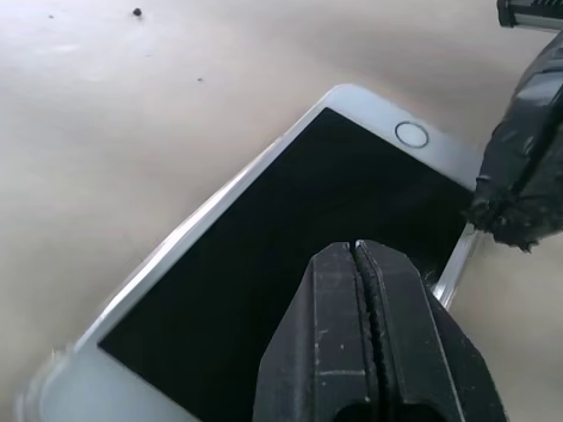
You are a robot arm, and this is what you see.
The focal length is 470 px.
The estimated depth of the surface at (172, 401) from the camera is 0.09 metres.
The scene depth at the surface at (206, 123) is 0.15 metres.
The range from the camera to the surface at (390, 272) is 0.07 metres.
Between the surface at (22, 215) and the surface at (331, 248), the one lying at greater depth is the surface at (22, 215).
In this image, the depth of the surface at (12, 14) is roughly 0.18 metres.
distance from the surface at (12, 14) to the surface at (395, 25) is roughly 0.15 metres
From where the picture was taken, the surface at (395, 25) is about 0.20 metres away.
The Euclidean distance from the surface at (206, 123) to the surface at (390, 272) measures 0.10 metres.
